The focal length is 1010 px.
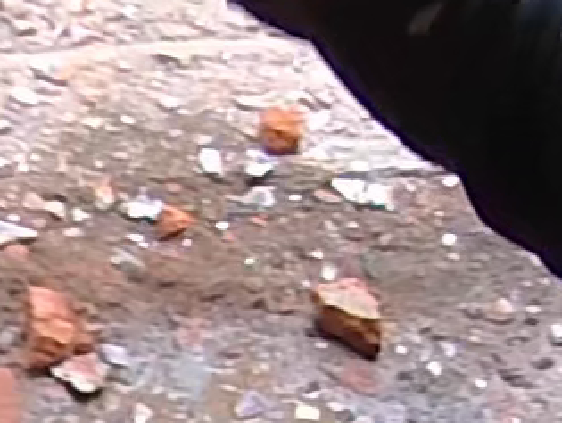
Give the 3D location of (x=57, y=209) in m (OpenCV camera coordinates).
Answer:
(-0.279, -0.002, 1.250)

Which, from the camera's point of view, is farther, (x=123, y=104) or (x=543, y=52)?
(x=123, y=104)

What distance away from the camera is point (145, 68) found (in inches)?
59.98

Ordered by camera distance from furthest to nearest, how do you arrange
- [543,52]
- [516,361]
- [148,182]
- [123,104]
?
[123,104], [148,182], [516,361], [543,52]

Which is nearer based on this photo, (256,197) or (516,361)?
(516,361)

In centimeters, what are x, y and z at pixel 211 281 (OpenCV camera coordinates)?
(-8.3, 8.3, 119.6)

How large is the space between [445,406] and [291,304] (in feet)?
0.697

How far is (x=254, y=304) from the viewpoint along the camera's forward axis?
3.876 ft

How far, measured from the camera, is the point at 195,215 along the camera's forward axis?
4.145 feet

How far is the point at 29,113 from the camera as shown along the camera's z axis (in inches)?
55.71

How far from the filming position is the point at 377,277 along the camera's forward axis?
3.963 feet

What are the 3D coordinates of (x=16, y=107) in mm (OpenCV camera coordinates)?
(-378, -148, 1428)

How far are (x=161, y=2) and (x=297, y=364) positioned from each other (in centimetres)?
79.6

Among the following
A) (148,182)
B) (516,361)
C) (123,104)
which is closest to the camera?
(516,361)

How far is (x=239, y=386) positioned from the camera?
110.2 centimetres

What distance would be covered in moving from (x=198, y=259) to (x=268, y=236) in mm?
95

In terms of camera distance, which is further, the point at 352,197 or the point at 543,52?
the point at 352,197

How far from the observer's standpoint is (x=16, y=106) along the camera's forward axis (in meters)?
1.433

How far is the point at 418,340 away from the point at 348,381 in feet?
0.327

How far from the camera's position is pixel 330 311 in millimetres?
1143

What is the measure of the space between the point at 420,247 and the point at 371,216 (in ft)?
0.233

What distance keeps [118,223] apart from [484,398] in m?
0.480

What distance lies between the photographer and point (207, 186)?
4.249ft
